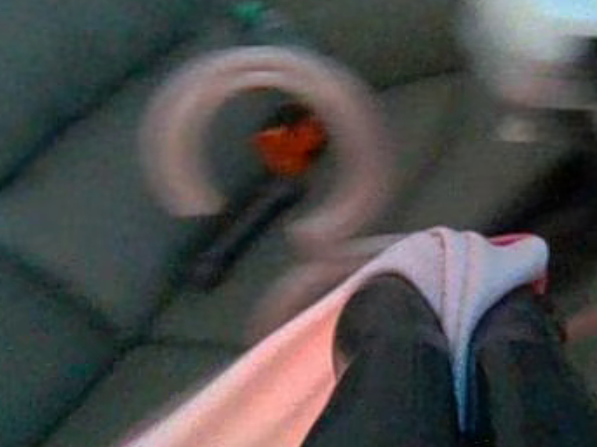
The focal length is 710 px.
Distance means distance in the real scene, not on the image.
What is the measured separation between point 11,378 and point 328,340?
849 mm

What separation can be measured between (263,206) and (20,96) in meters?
0.33

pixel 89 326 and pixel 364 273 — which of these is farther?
pixel 89 326

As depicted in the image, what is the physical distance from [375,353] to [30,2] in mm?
982

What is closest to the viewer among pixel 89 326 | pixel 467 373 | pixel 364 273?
pixel 467 373

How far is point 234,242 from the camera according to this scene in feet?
2.90

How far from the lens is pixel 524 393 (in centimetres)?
6.5

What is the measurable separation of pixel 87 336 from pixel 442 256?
2.849ft

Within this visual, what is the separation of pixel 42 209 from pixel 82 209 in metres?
0.05

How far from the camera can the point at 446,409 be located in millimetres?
66

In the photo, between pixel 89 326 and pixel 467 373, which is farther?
pixel 89 326

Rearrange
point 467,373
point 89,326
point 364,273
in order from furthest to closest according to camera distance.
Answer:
point 89,326 > point 364,273 > point 467,373

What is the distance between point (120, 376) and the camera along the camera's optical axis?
2.875 feet

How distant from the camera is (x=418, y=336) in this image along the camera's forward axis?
0.244 ft

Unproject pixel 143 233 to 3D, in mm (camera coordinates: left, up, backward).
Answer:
(197, -15, -947)

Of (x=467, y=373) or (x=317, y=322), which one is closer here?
(x=467, y=373)

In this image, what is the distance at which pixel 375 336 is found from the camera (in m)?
0.08

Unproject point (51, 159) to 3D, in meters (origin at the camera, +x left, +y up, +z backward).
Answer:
(0.315, 0.081, -0.967)

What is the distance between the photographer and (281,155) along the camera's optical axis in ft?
3.30

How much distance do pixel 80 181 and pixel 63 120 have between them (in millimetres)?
90

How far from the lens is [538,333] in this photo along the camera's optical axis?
0.253ft

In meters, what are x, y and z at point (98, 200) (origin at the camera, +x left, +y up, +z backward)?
(0.253, 0.027, -0.947)

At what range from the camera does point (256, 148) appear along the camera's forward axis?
3.405 ft
